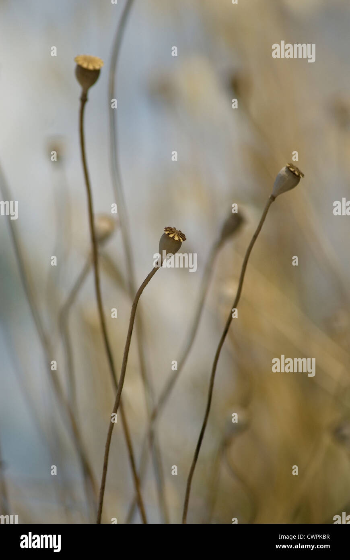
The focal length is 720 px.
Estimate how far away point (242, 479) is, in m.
0.403
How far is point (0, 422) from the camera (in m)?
0.401
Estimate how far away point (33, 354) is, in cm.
41.5
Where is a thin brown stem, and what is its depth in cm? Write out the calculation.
Location: (99, 307)
Endpoints: (83, 92), (143, 522)
Size in the image = sqrt((143 - 83)**2 + (522 - 92)**2) = 434 px
Physical size ~ 18.9 cm
Distance from the camera = focal length * physical size / size in the image = 720 * 18.9 / 434 = 31.4 cm
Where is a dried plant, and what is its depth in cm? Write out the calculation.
Location: (280, 186)
Endpoints: (182, 522), (288, 163)
Size in the image = sqrt((288 - 182)**2 + (522 - 163)**2) = 374 px
Physical size ~ 15.2 cm
Distance from the camera = focal length * physical size / size in the image = 720 * 15.2 / 374 = 29.3 cm
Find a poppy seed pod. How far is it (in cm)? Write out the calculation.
Location: (87, 70)
Endpoints: (85, 93), (89, 54)
Size in the image = sqrt((89 - 85)**2 + (93 - 54)**2) = 39 px
Physical size ~ 1.6 cm
Distance from the camera = focal length * physical size / size in the image = 720 * 1.6 / 39 = 29.5 cm
